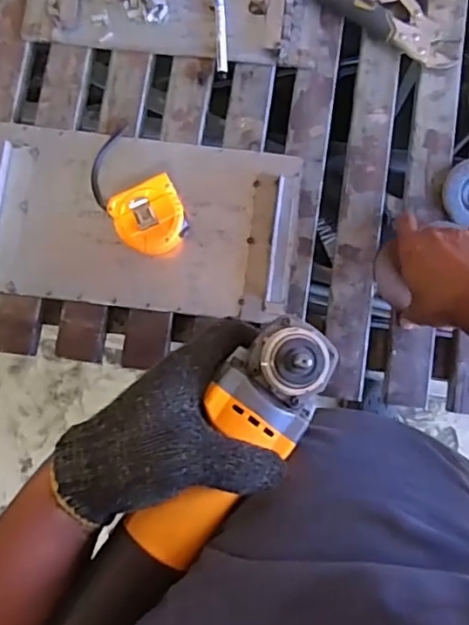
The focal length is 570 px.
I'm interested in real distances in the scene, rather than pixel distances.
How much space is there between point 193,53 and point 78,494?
54.0 cm

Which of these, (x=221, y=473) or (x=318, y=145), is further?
(x=318, y=145)

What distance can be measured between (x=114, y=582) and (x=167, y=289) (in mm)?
351

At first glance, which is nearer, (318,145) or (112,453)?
(112,453)

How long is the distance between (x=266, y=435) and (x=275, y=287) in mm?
312

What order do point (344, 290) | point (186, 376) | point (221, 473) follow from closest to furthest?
point (221, 473) < point (186, 376) < point (344, 290)

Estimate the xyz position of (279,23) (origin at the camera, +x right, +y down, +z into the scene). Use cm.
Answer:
(5.5, -35.4, 67.0)

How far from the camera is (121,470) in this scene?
34.1 cm

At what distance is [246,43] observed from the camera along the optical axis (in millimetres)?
677

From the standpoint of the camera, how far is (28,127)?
26.90 inches

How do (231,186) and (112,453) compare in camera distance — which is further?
(231,186)

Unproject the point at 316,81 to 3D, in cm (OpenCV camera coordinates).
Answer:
(10.1, -28.4, 67.5)

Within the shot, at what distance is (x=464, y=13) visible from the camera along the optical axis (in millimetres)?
663

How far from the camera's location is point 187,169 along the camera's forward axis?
67.8 centimetres

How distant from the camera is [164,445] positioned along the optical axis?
33.5cm

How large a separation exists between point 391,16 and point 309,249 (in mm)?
300

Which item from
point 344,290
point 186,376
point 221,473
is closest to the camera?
point 221,473

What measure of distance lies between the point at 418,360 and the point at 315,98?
1.106ft

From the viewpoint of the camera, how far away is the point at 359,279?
2.151 ft

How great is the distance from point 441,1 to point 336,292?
39.1 centimetres

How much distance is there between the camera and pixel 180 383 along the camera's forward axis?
0.370m

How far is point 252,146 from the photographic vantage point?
2.221 ft

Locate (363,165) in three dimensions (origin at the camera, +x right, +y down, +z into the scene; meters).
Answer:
(0.156, -0.179, 0.668)
